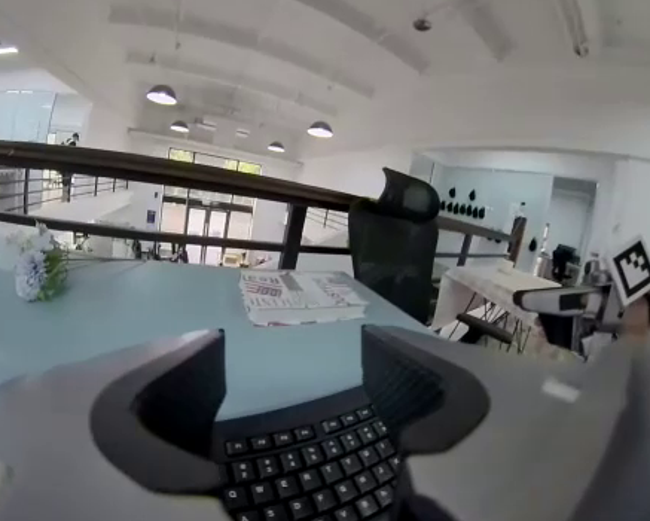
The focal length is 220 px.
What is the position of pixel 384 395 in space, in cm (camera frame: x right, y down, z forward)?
(2.3, 5.1, 8.1)

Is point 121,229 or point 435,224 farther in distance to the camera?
point 435,224

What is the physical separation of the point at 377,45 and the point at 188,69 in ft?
10.89

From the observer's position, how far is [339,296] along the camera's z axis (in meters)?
0.49

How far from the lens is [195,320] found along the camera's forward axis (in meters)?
0.33

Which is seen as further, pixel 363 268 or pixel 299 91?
pixel 299 91

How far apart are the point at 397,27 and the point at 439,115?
60.16 inches

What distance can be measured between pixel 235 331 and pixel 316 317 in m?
0.15

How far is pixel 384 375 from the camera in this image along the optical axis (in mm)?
80

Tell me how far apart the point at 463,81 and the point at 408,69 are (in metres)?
0.92

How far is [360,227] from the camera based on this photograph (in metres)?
0.73

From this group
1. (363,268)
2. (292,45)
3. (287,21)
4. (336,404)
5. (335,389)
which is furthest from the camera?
(292,45)

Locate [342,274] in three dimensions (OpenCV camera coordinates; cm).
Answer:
(5.8, 4.6, 73.4)

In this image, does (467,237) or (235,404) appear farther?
(467,237)

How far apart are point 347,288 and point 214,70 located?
4.66m

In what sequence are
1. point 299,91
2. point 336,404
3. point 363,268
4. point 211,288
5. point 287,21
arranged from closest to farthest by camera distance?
1. point 336,404
2. point 211,288
3. point 363,268
4. point 287,21
5. point 299,91

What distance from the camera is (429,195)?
85.8 centimetres

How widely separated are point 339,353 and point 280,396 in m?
0.13

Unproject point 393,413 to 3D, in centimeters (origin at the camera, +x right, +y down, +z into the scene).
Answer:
(2.6, 5.6, 7.6)

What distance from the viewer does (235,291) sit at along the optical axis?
0.46 metres

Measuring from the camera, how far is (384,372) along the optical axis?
0.08 metres

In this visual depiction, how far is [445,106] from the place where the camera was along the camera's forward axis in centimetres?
291.2

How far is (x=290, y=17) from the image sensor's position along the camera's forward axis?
1.92m
